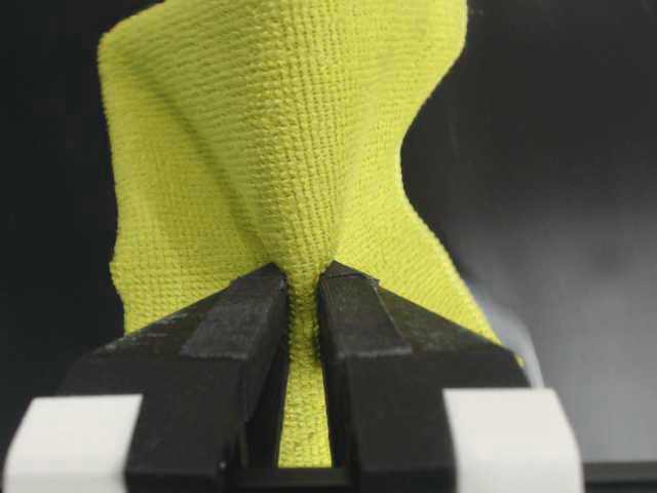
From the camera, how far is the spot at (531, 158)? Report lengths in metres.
0.277
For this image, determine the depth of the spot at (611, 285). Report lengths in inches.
11.5
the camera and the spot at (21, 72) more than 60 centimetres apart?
No.
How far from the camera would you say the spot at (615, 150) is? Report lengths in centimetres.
27.2
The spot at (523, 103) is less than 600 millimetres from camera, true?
Yes.
